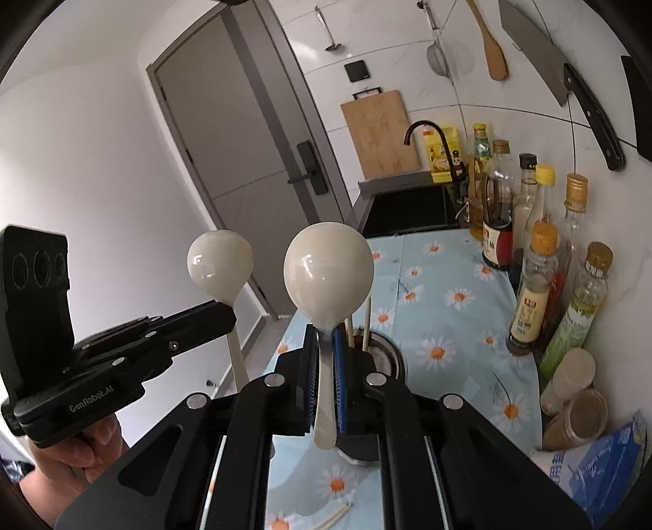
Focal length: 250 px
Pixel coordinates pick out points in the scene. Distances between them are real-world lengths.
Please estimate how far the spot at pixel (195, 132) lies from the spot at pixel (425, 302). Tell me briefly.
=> Straight line: 148 centimeters.
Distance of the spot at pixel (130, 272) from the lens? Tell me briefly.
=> Around 105 centimeters.
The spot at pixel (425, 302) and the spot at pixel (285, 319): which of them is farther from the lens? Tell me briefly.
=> It would be the spot at pixel (285, 319).
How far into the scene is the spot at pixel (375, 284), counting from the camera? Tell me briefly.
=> About 55 centimeters.
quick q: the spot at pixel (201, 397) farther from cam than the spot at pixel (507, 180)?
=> nope
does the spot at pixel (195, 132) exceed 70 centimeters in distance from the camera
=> yep
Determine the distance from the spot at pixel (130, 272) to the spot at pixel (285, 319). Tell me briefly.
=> Looks like 123 centimeters.
